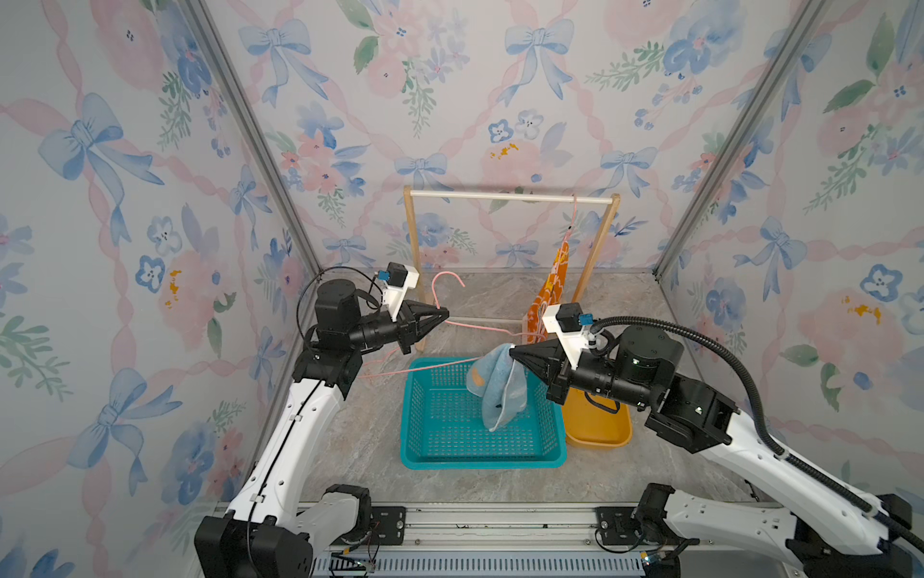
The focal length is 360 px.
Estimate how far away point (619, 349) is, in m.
0.46
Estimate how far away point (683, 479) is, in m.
0.82
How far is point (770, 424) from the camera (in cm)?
81.5
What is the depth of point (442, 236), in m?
1.16
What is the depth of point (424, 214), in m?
1.10
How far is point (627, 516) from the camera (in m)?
0.77
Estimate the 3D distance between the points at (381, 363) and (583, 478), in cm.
58.8
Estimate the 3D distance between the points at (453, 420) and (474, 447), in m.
0.09
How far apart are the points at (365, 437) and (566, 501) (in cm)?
48.7
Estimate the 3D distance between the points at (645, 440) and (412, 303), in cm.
67.3
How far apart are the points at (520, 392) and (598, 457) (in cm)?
31.4
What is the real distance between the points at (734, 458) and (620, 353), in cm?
17.9
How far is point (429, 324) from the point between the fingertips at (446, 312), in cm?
4.0
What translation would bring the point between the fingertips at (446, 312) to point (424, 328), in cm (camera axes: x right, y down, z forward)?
-3.9, 2.9, -1.5
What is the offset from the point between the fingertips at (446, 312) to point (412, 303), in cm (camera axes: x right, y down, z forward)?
-5.8, -1.6, -2.8
